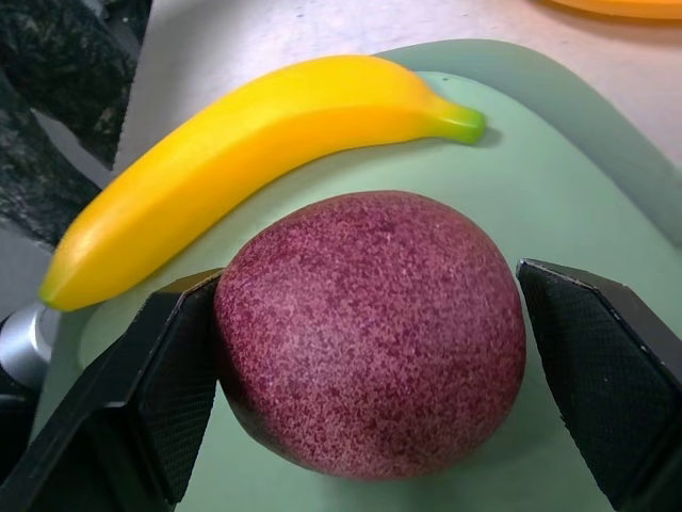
1. Please report the distance between the lens and the fruit at column 368, row 332.
(1) 19 centimetres
(2) 11 centimetres
(3) 31 centimetres
(4) 7 centimetres
4
2. Please report the distance between the lens and point column 624, row 189.
(1) 22 centimetres
(2) 39 centimetres
(3) 12 centimetres
3
3. Please report the distance between the lens and point column 444, row 491.
(1) 53 centimetres
(2) 16 centimetres
(3) 29 centimetres
(4) 9 centimetres
4
4. Please report the distance between the lens and point column 145, row 73.
(1) 28 centimetres
(2) 47 centimetres
(3) 136 centimetres
(4) 80 centimetres
1
5. Please report the distance between the lens and point column 323, row 180.
(1) 9 centimetres
(2) 16 centimetres
(3) 5 centimetres
2
